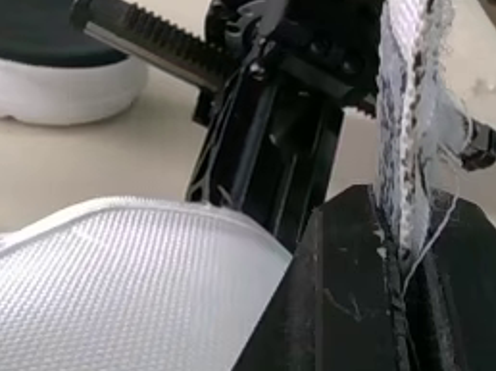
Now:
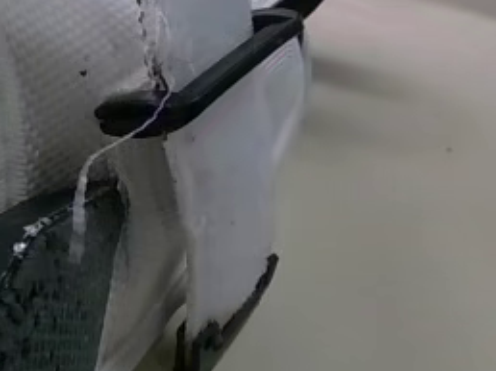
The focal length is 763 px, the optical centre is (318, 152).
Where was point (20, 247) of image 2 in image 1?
on the gripper
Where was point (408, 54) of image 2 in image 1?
hidden
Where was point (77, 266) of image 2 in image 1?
on the gripper
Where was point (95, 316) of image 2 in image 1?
on the gripper
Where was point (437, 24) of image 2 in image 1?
hidden
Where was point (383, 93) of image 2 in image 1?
hidden
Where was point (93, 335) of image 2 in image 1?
on the gripper
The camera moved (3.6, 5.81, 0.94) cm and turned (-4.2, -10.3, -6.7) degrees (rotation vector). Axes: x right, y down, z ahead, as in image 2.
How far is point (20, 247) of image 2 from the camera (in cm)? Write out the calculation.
In image 1: it moves with the camera, so can't triangulate
Depth by eye ≈ 7.2 cm
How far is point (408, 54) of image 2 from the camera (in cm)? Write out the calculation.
In image 1: hidden, so can't triangulate
Depth by eye ≈ 24.4 cm
